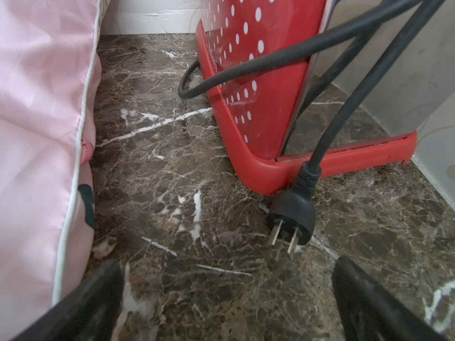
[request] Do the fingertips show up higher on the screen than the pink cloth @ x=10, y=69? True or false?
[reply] false
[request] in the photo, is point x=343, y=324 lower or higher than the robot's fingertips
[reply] lower
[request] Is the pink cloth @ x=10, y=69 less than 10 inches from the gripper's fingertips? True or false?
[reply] true
